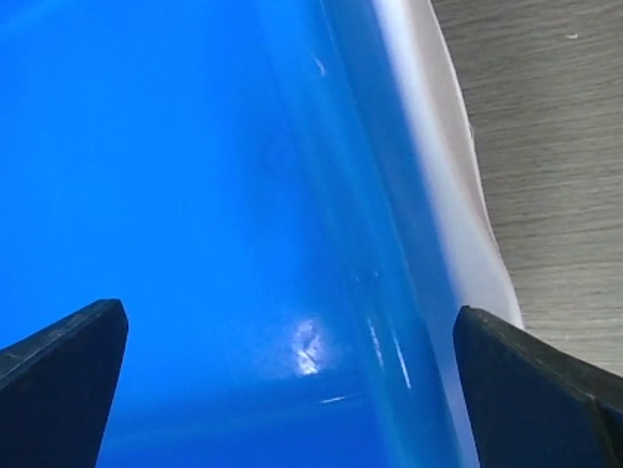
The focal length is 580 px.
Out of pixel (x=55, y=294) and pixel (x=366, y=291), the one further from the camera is pixel (x=55, y=294).
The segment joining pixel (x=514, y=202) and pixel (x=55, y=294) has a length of 24.7 cm.
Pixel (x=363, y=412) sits 26.4 cm from the camera.
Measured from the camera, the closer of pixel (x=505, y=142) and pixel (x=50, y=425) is pixel (x=50, y=425).
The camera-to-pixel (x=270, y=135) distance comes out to 27.4 cm.
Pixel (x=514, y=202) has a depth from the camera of 28.2 cm.
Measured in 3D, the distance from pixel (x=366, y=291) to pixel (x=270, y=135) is 13.9 cm.
